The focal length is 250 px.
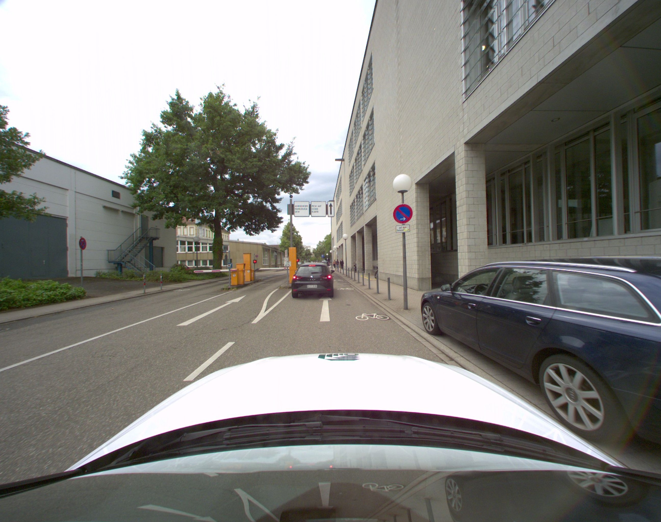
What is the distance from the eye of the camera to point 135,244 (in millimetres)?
23287

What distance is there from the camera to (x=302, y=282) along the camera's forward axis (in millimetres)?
9618

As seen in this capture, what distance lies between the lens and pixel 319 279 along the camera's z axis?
964cm

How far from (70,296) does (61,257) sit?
1011 centimetres

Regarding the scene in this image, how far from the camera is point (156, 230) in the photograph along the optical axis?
27.0 m

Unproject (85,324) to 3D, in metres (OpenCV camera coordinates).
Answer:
(-6.53, 1.67, 6.45)

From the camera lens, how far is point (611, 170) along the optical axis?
5873mm

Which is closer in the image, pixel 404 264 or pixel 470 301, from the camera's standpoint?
pixel 470 301

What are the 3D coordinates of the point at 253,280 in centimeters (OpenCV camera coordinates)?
(-590, 149, 1789)

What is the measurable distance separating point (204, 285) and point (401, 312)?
15.2 meters

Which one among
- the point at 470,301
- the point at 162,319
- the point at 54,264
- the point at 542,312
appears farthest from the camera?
the point at 54,264

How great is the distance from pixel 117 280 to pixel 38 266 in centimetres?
413

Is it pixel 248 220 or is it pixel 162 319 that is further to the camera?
pixel 248 220

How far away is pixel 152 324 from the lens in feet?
20.5

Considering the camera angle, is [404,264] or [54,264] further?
[54,264]

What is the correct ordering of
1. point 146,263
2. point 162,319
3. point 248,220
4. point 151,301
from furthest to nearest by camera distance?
point 248,220
point 146,263
point 151,301
point 162,319

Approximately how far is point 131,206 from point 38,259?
658 centimetres

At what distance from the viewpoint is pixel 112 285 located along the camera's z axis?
15089mm

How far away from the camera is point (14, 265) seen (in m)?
14.6

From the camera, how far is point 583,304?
7.11 feet

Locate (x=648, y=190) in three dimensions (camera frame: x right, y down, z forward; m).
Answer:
(7.14, -1.57, 5.64)

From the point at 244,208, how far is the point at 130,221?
1058cm

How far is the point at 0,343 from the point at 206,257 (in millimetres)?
41215
